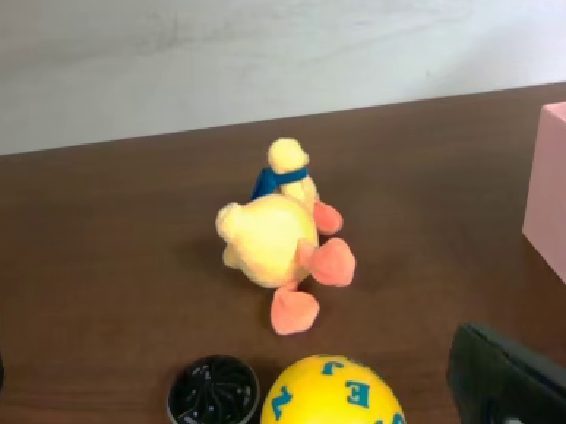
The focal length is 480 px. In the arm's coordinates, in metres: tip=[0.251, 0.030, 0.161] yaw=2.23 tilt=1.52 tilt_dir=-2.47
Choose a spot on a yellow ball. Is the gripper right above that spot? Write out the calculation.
Yellow ball: at (332, 405)
Going straight down, the gripper lands: below the picture
Error right in the picture ~ 0.026 m
Error up in the picture ~ 0.067 m
Picture right, in the arm's axes = (cos(yaw), sin(yaw)) = (cos(2.23), sin(2.23)) = (-0.612, 0.790)
Picture up, in the arm's axes = (-sin(yaw), cos(yaw)) = (-0.790, -0.612)
Move = error right * picture right + error up * picture up = 0.026 * (-0.612, 0.790) + 0.067 * (-0.790, -0.612) = (-0.069, -0.020) m
Goal = tip + move = (0.251, 0.030) + (-0.069, -0.020) = (0.182, 0.010) m
Length of the move = sqrt((-0.069)**2 + (-0.020)**2) = 0.072 m
Lined up (within 0.02 m)? 0.072 >= 0.02, so no
